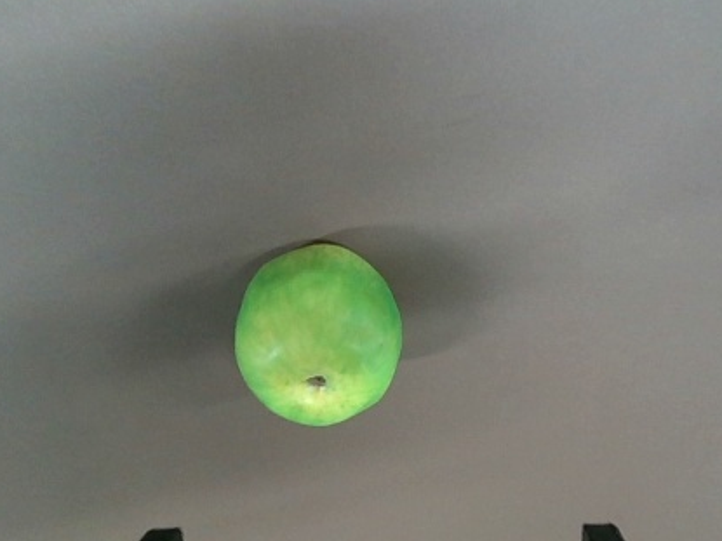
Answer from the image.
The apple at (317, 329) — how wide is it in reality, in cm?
7.4

